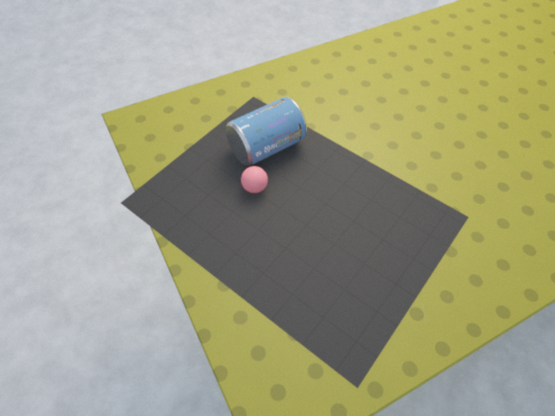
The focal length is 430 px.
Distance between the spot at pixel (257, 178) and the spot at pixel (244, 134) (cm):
7 cm
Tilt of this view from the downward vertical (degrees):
35°
